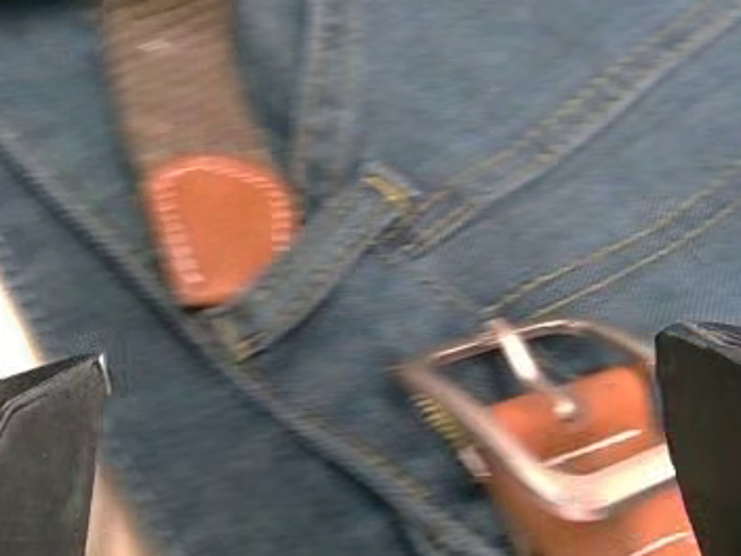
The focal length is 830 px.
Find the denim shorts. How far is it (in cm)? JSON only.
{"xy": [641, 95], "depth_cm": 18.4}
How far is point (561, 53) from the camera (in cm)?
19.4
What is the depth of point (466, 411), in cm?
13.1
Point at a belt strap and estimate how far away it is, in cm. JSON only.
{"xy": [219, 201], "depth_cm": 16.1}
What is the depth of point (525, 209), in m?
0.17
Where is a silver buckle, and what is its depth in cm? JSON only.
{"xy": [575, 495], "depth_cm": 11.8}
